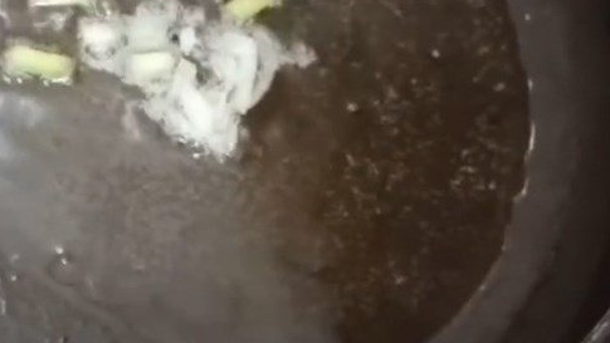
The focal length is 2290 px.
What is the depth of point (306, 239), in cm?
51.1
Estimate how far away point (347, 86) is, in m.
0.53
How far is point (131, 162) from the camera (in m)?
0.52
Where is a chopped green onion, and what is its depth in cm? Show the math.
Pixel: (37, 64)
Edges: (1, 57), (74, 72)
Apparent size = sqrt((74 - 1)^2 + (72 - 57)^2) = 75 px
Actual size: about 1.7 cm
Depth = focal length * actual size / apparent size = 2290 * 1.7 / 75 = 51.9 cm
